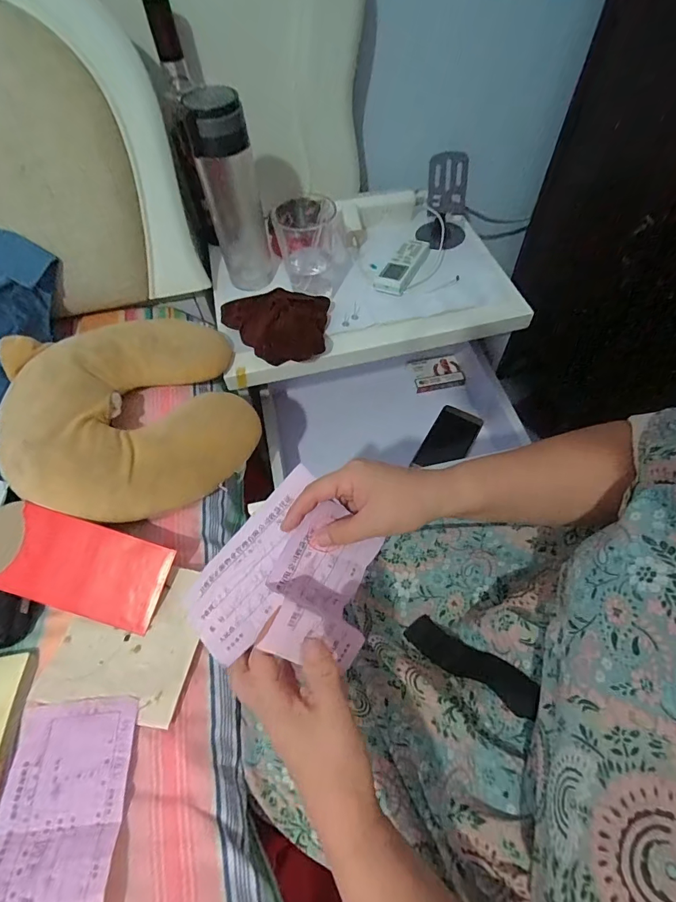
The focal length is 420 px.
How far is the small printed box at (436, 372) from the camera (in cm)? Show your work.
Edge pixels: (413, 380), (463, 371)
Actual size: about 9.4 cm
Size in pixels = sqrt((463 - 413)^2 + (380 - 371)^2) = 51 px
Depth = focal length * actual size / size in pixels = 420 * 9.4 / 51 = 77.4 cm
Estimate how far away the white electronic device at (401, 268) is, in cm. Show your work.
Edge pixels: (419, 241), (385, 293)
Actual size: about 9.7 cm
Size in pixels = sqrt((419 - 385)^2 + (293 - 241)^2) = 62 px
Depth = focal length * actual size / size in pixels = 420 * 9.7 / 62 = 65.7 cm
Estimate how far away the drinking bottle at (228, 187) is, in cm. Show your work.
Edge pixels: (206, 84), (253, 291)
Actual size: about 29.6 cm
Size in pixels = sqrt((253 - 206)^2 + (291 - 84)^2) = 212 px
Depth = focal length * actual size / size in pixels = 420 * 29.6 / 212 = 58.6 cm
